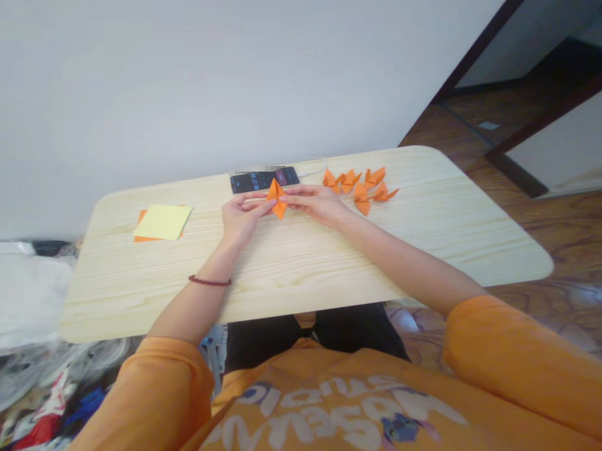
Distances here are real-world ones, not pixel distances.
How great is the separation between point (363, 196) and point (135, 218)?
463 millimetres

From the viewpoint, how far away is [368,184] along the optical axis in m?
0.427

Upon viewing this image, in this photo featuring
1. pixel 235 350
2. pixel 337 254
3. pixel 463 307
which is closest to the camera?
pixel 463 307

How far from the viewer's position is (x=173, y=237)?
0.352 metres

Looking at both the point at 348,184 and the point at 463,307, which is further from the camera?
the point at 348,184

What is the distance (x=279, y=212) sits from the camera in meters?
0.330

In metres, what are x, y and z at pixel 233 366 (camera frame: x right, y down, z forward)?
(-0.134, 0.378, 0.380)

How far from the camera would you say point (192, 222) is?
1.220ft

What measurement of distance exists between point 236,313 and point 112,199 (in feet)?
1.397

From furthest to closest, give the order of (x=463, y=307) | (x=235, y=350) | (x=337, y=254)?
(x=235, y=350)
(x=337, y=254)
(x=463, y=307)

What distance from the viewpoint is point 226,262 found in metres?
0.277

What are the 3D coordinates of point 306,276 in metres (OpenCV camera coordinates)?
(0.008, 0.110, 0.328)

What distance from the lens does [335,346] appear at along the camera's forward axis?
1.385 ft

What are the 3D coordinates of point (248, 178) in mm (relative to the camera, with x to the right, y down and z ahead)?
(-116, -137, 429)

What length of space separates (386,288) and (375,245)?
0.296 ft

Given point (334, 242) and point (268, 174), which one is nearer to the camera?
point (334, 242)

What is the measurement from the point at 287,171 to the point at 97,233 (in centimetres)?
43.3

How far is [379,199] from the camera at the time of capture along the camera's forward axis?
1.365ft

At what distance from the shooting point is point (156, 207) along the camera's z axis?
38.4cm

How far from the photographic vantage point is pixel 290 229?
1.215ft

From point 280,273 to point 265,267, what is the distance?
1.11 inches

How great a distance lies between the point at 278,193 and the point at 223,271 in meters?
0.183
